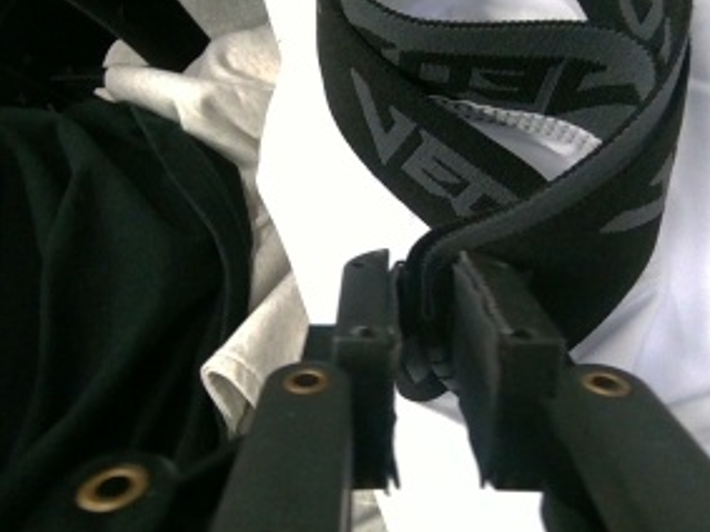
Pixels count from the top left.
farthest of pixel [229, 380] and the black waistband near [515, 101] - Pixel [229, 380]
camera-to-pixel [166, 387] distance - 25.9 cm
nearer to lens (pixel [580, 289] / pixel [457, 493]) - Pixel [580, 289]
nearer the camera, pixel [269, 149] or pixel [31, 385] - Pixel [269, 149]
pixel [302, 109] distance to camera - 20.1 cm
pixel [269, 149] distance from the black waistband near [515, 101] - 10.4 cm
